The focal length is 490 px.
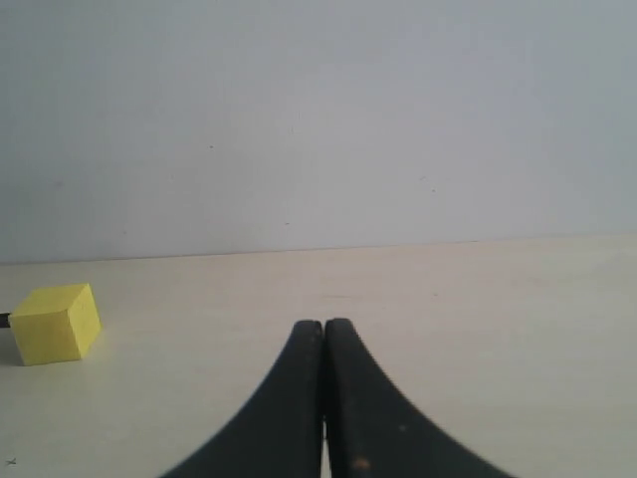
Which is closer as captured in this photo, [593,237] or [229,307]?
[229,307]

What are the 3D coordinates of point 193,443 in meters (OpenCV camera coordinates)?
(-0.089, 0.162, 0.358)

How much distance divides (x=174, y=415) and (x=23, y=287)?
375 millimetres

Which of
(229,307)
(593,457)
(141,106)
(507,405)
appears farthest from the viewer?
(141,106)

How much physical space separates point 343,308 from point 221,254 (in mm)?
239

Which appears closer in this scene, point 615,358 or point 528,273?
point 615,358

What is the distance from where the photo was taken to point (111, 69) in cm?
62.6

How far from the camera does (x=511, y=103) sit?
0.629 meters

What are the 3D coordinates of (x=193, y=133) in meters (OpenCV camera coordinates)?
(-0.164, -0.113, 0.651)

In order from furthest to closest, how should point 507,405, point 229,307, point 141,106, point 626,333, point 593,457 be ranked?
point 141,106 → point 229,307 → point 626,333 → point 507,405 → point 593,457

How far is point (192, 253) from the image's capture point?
708 millimetres

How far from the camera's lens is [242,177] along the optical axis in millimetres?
671

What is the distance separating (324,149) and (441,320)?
27.5 centimetres

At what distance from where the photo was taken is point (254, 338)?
0.490m

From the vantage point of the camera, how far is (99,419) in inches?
15.49

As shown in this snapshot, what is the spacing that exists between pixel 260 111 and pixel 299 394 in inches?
23.11

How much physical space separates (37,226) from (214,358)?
39.9 centimetres

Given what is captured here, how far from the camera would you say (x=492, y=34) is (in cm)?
60.4

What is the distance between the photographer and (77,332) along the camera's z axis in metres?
0.475

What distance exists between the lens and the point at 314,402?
0.083m

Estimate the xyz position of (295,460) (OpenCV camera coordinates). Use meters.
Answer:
(-0.003, 0.031, 0.063)

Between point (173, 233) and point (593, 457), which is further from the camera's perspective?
point (173, 233)

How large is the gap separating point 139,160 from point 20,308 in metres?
0.254
